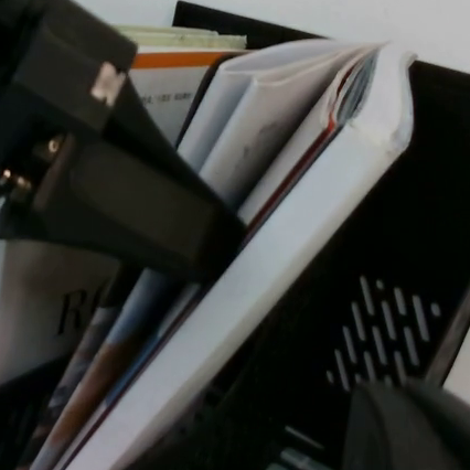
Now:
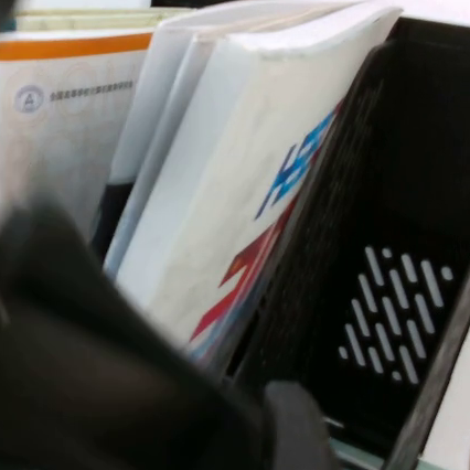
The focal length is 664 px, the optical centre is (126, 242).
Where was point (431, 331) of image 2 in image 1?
[416, 363]
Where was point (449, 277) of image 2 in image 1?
[437, 313]
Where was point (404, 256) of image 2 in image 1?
[396, 289]
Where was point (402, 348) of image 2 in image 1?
[386, 376]
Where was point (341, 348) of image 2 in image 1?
[328, 372]
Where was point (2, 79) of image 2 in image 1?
hidden
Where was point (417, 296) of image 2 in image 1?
[406, 329]
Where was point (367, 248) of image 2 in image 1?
[361, 278]
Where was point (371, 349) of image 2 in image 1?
[357, 375]
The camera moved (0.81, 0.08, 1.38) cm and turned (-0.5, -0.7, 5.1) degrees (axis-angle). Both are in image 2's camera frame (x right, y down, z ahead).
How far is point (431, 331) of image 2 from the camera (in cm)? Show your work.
In image 1: (416, 363)
Lens distortion: small
With the camera's turn undone = (416, 363) rotated by (0.5, 0.7, -5.1) degrees = (435, 331)
Parallax in x = 435 - 431 = 4 px, too small to triangulate
Depth by eye ~ 40.8 cm
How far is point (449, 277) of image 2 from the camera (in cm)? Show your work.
In image 1: (437, 313)
Lens distortion: small
With the camera's turn undone = (437, 313) rotated by (0.5, 0.7, -5.1) degrees = (452, 279)
Parallax in x = 452 - 449 = 3 px, too small to triangulate
Depth by eye ~ 39.0 cm
